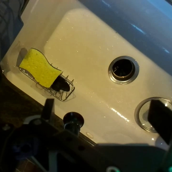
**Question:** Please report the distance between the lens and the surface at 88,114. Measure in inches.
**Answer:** 29.2 in.

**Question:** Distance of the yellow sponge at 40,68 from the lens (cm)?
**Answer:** 52.2 cm.

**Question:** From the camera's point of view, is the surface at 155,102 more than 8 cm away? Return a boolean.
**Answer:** True

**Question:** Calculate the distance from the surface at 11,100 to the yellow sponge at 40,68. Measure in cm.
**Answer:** 13.0 cm.

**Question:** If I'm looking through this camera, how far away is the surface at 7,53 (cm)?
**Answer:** 43.9 cm.

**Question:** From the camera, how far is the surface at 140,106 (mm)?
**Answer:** 731 mm.

